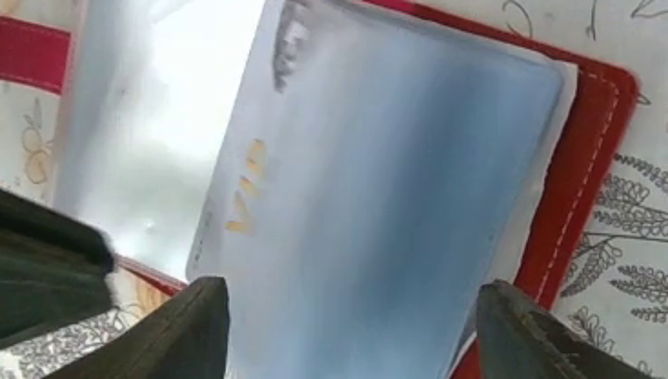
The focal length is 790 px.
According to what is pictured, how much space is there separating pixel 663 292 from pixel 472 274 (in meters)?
0.042

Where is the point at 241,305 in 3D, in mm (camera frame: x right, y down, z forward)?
(-25, 31, 214)

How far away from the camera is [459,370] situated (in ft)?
0.634

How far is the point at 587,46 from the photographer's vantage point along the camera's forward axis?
177 mm

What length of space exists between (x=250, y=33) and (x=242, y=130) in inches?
1.01

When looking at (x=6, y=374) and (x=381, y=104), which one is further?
(x=6, y=374)

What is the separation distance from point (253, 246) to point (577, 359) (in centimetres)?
12.3

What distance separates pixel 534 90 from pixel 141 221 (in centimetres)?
12.3

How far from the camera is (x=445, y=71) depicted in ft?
0.584

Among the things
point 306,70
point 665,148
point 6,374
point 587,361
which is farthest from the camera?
point 6,374

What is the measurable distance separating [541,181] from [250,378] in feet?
0.318

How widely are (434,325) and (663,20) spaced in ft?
0.280

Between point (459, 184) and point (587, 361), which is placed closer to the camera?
point (587, 361)

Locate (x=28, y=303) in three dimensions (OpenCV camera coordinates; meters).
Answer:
(-0.066, 0.025, 0.171)

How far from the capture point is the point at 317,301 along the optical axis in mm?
199

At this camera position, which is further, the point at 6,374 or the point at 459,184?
the point at 6,374

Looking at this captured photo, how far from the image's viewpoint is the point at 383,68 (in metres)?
0.185

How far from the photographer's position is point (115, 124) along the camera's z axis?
228 mm

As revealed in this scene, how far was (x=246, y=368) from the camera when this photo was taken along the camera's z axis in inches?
8.53

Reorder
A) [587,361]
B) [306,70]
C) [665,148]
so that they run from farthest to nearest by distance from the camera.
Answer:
1. [306,70]
2. [665,148]
3. [587,361]

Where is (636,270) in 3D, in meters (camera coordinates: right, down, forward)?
(0.067, 0.018, 0.173)

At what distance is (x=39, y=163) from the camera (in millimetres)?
276

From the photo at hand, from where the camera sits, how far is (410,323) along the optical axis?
18.9cm
